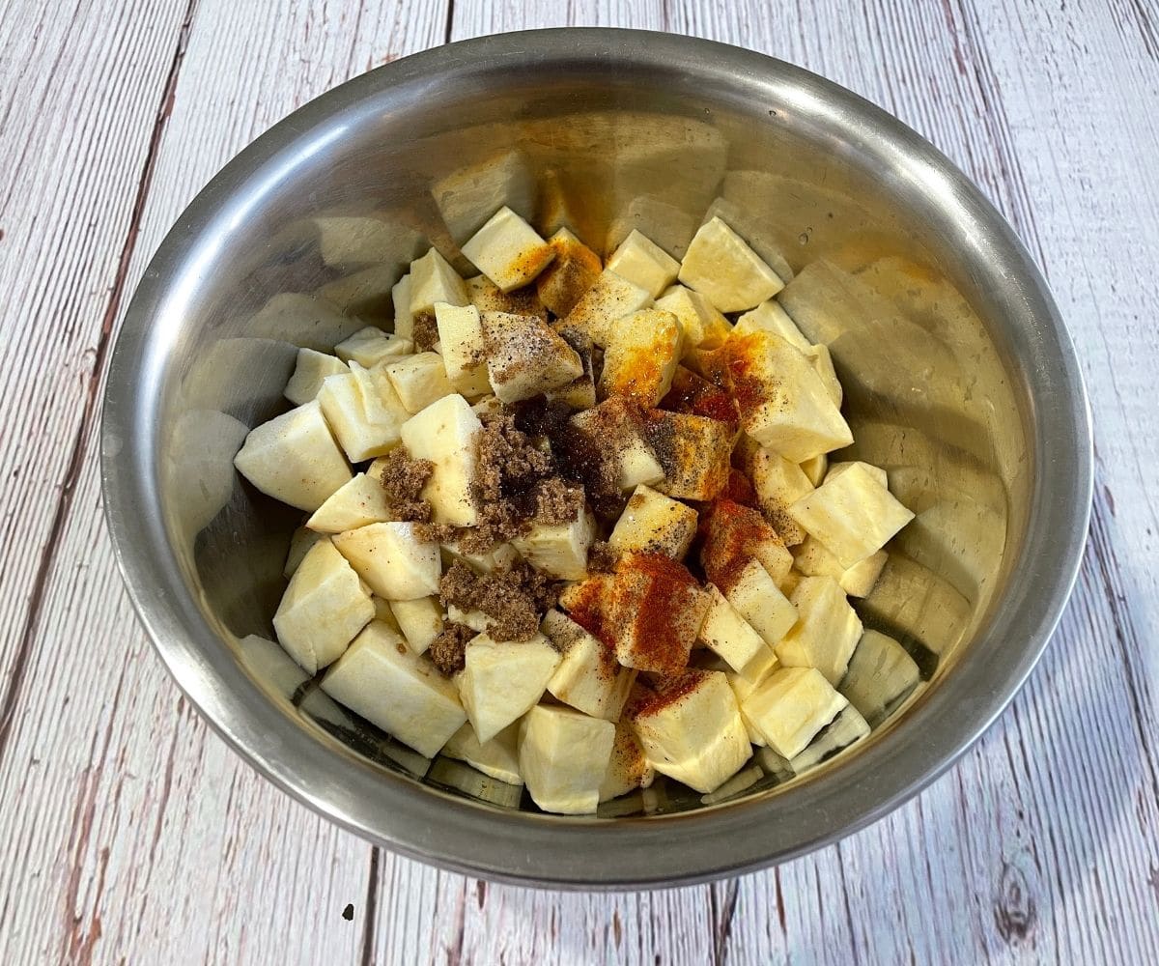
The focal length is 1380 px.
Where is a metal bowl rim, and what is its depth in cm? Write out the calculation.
Location: (552, 835)
Edge pixels: (108, 522), (1074, 571)
Apparent size = √((1074 - 108)² + (571 - 522)²) = 967 px
Physical size ≈ 23.4 cm
Distance from the camera = focal length × physical size / apparent size = 1380 × 23.4 / 967 = 33.4 cm
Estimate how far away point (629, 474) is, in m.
0.40
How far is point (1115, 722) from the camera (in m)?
0.42
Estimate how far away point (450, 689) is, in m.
0.38
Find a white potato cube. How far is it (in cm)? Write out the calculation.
Location: (396, 690)
Edge pixels: (346, 653), (453, 733)
Apparent size = √((453 - 346)² + (733 - 653)²) = 134 px
Physical size ≈ 3.7 cm
Distance from the camera = focal length × physical size / apparent size = 1380 × 3.7 / 134 = 38.1 cm
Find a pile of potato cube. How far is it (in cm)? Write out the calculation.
Location: (680, 532)
Edge pixels: (286, 393), (917, 671)
Apparent size = √((917 - 286)² + (671 - 393)²) = 690 px
Physical size ≈ 20.0 cm
Distance from the camera = focal length × physical size / apparent size = 1380 × 20.0 / 690 = 40.0 cm
